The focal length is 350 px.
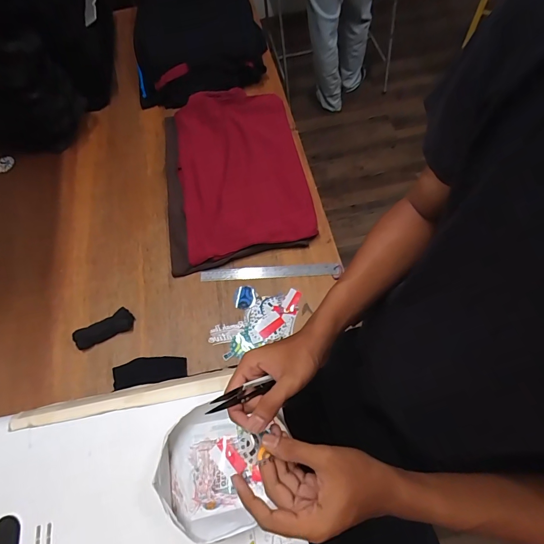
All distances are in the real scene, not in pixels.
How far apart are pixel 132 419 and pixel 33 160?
0.883 meters

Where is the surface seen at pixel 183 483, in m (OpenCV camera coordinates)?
(-0.130, 0.311, 0.512)

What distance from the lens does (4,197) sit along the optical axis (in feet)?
3.342

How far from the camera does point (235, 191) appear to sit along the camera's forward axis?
90.3cm

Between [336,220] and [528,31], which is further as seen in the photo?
[336,220]

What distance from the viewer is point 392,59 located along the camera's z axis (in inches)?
84.28

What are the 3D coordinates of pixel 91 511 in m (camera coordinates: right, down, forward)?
(-0.263, 0.350, 0.507)

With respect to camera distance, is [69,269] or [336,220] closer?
[69,269]

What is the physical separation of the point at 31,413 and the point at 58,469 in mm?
104

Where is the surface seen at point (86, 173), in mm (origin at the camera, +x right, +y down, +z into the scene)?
(-509, -270, 951)

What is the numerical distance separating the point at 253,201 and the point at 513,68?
605 millimetres

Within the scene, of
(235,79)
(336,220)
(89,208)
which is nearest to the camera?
(89,208)

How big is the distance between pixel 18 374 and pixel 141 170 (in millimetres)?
592

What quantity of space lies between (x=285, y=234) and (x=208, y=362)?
345 millimetres

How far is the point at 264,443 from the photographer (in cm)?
35.2

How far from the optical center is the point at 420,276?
46.0 centimetres

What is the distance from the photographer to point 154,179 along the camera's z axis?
965mm

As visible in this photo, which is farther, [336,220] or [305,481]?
[336,220]

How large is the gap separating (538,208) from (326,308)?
271 millimetres

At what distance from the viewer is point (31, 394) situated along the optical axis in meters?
0.758

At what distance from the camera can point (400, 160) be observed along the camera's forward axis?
6.502ft

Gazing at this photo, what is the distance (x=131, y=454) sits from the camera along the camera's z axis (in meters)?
0.536

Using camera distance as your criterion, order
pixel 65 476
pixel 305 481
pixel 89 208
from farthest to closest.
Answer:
pixel 89 208 > pixel 65 476 > pixel 305 481
